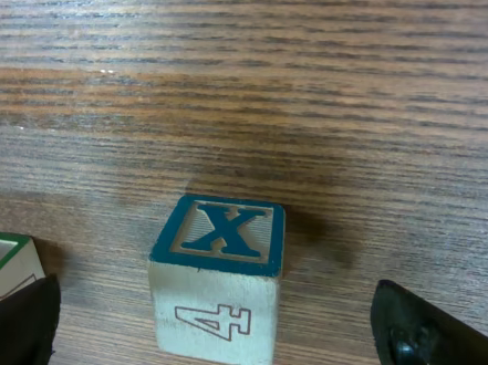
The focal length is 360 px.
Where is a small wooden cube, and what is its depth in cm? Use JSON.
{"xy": [215, 266], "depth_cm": 7.8}
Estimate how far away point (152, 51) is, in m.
0.087
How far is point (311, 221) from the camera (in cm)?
9.9
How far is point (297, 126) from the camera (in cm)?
8.8
